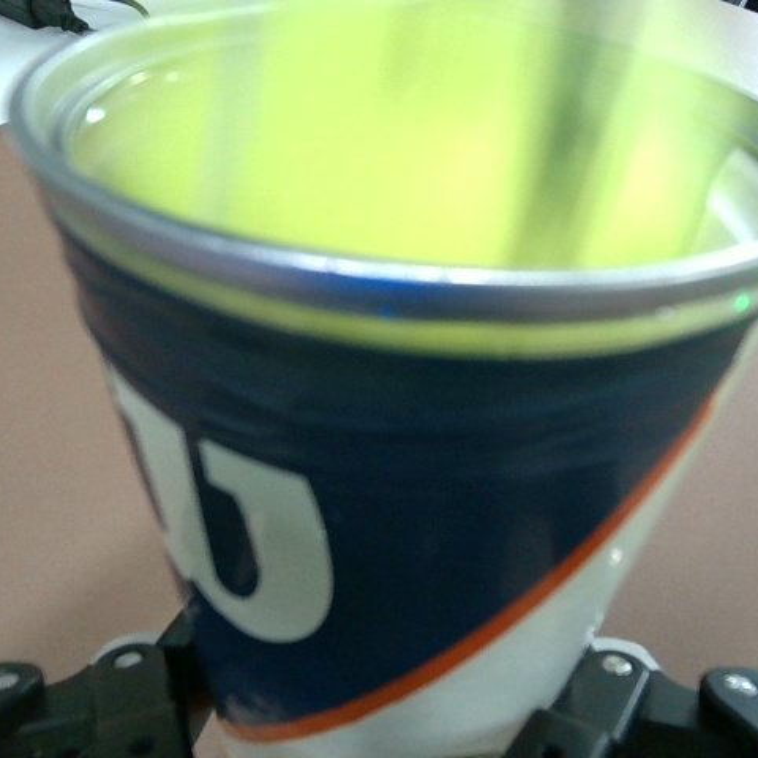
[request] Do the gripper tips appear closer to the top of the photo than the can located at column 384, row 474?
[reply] No.
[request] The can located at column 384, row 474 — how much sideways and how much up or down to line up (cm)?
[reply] Right by 0.6 centimeters, then up by 5.9 centimeters.
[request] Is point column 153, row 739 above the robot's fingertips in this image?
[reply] No.
